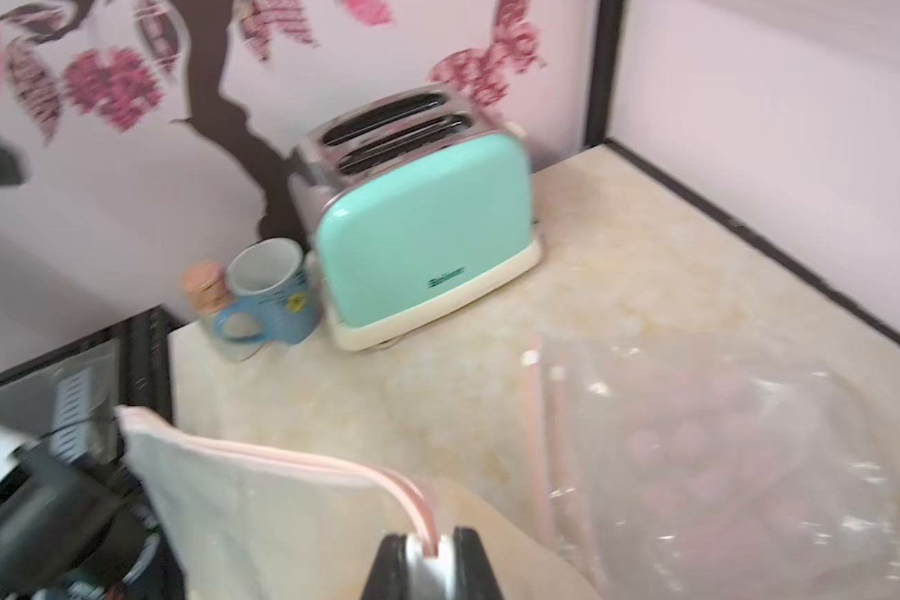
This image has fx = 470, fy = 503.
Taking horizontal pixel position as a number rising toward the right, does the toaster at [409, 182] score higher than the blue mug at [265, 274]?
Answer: Yes
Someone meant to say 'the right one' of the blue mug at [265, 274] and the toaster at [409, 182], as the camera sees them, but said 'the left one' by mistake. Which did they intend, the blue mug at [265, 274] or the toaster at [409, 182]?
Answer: The toaster
